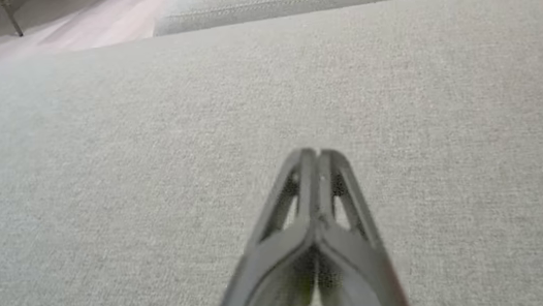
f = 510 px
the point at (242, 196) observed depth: 26.4 cm
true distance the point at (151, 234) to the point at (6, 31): 230.7 cm
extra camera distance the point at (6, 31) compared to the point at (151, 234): 196.6 cm
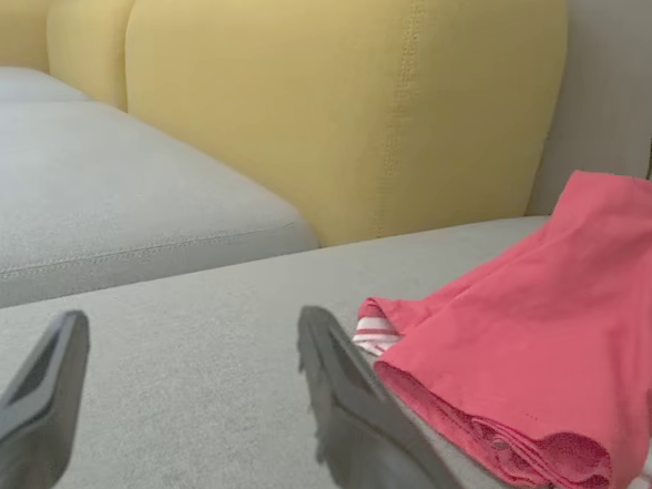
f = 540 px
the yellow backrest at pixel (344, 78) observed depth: 75.3 cm
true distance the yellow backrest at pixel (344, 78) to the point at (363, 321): 46.6 cm
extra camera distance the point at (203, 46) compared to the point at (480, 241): 46.9 cm
